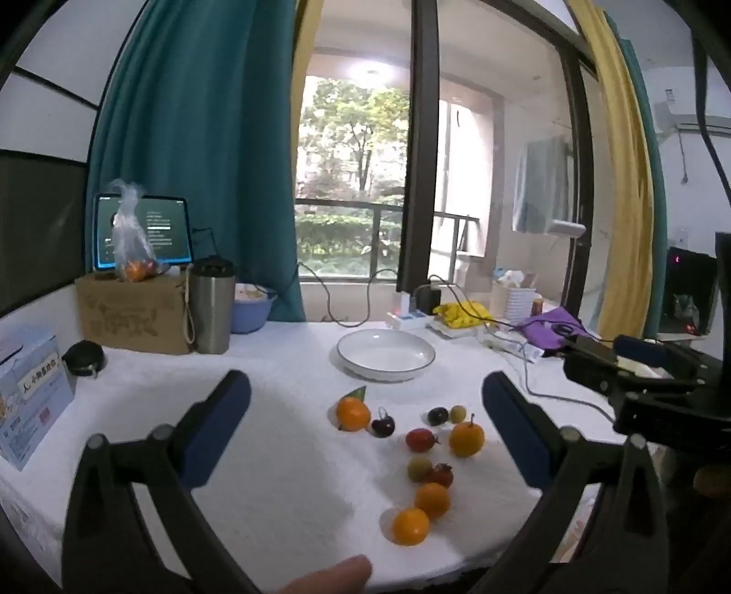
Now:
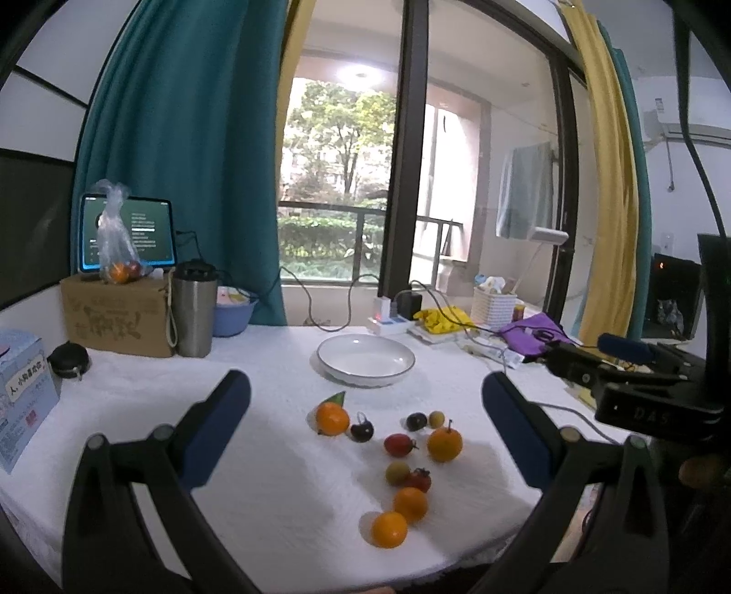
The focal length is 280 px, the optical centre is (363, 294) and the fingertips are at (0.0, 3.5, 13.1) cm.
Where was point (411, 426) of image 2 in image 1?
[433, 420]
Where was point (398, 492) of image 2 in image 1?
[419, 488]
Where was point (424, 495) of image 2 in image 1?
[446, 490]
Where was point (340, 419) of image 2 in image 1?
[361, 414]
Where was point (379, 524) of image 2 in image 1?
[400, 520]
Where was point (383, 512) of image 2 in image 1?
[404, 509]
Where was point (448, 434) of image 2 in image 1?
[470, 428]
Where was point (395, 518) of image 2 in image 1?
[417, 515]
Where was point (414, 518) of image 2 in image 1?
[436, 514]
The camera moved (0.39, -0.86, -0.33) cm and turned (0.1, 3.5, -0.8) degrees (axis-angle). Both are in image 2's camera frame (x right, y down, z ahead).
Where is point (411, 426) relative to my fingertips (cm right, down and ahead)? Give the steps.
Match in image 1: (433, 420)
Lens distortion: small
Without the rotation = (433, 420) rotated by (-0.1, -3.5, 0.8) degrees = (413, 420)
Shift in y = 420 − 426 = -6 px, too small to triangulate
Depth ≈ 33.3 cm
Right of the camera ≈ 6.3 cm
Down from the camera ≈ 17.2 cm
From the fingertips = (right, down, depth) − fingertips = (6.3, 17.2, 33.3) − (0.0, 3.5, 13.1) = (6.3, 13.7, 20.2) cm
Between the fingers? no
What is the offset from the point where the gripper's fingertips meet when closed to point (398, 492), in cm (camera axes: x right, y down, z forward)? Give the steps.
Match in image 1: (419, 488)
Lens distortion: too large to triangulate
Depth ≈ 21.3 cm
Right of the camera ≈ 3.3 cm
Down from the camera ≈ 18.6 cm
From the fingertips = (right, down, depth) − fingertips = (3.3, 18.6, 21.3) − (0.0, 3.5, 13.1) = (3.3, 15.1, 8.2) cm
Between the fingers? no
